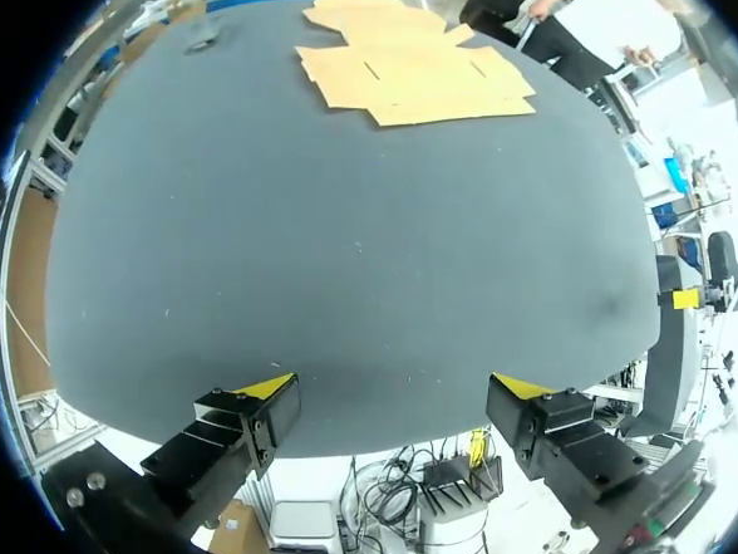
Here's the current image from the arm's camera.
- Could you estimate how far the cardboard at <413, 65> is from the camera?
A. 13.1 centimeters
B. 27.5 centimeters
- B. 27.5 centimeters
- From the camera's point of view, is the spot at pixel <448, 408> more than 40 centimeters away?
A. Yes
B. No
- B. No
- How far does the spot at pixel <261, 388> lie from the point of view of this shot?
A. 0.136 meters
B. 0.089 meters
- B. 0.089 meters
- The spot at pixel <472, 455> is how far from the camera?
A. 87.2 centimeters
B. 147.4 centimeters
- A. 87.2 centimeters
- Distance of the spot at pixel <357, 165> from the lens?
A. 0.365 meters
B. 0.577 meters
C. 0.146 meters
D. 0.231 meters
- D. 0.231 meters
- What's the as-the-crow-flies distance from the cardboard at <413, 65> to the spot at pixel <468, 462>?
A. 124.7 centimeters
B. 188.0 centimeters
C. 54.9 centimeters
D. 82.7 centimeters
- A. 124.7 centimeters
